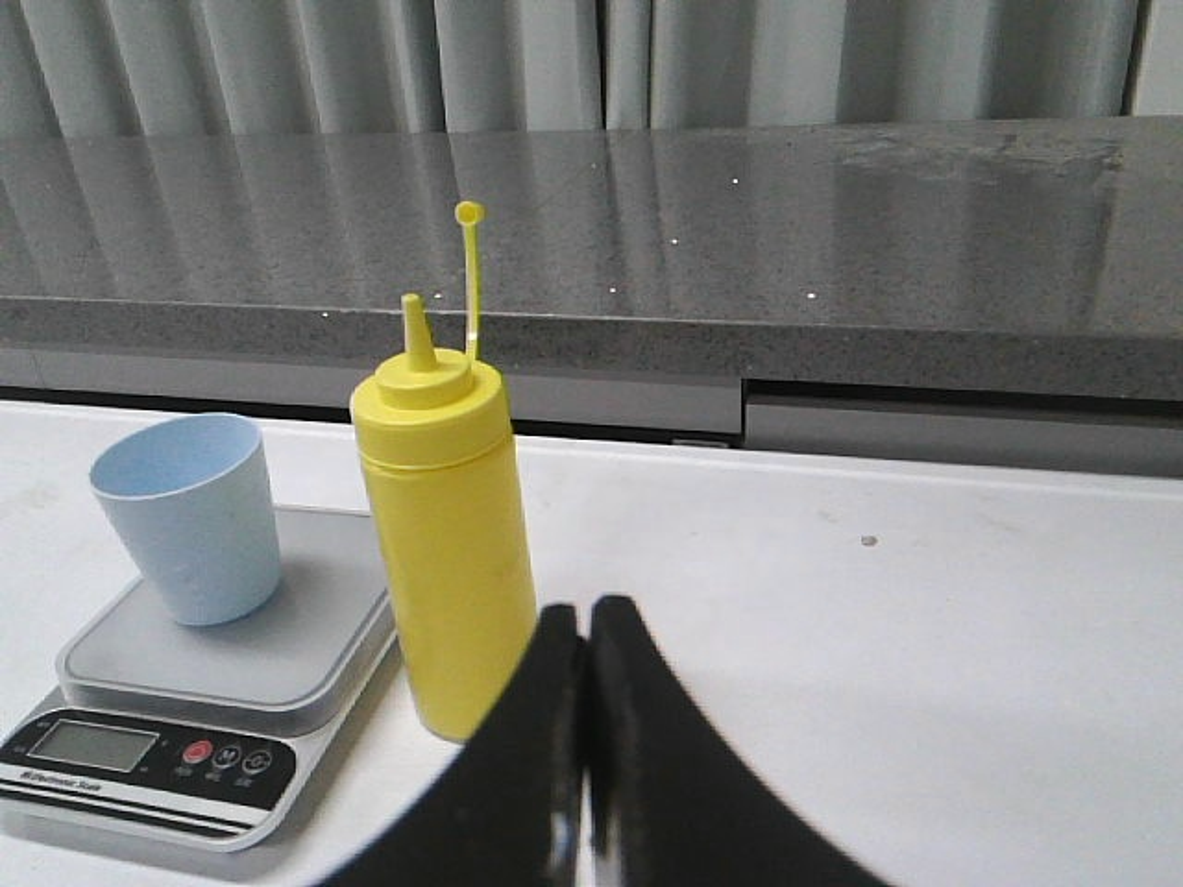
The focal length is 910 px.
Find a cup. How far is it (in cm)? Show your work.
Pixel: (215, 531)
Opposite edges: (170, 421), (203, 623)
Span in pixels = √((203 - 170)² + (623 - 421)²) = 205 px
Actual span ≈ 10.1 cm
Depth = focal length × actual span / span in pixels = 910 × 10.1 / 205 = 44.8 cm
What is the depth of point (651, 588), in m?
0.502
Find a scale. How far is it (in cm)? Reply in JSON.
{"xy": [178, 734], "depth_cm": 40.1}
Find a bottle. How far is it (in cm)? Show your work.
Pixel: (433, 433)
Opposite edges: (377, 528), (521, 500)
Span in pixels = √((521 - 377)² + (528 - 500)²) = 147 px
Actual span ≈ 5.8 cm
Depth = focal length × actual span / span in pixels = 910 × 5.8 / 147 = 35.9 cm
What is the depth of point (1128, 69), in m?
1.004
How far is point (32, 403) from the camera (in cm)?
78.3
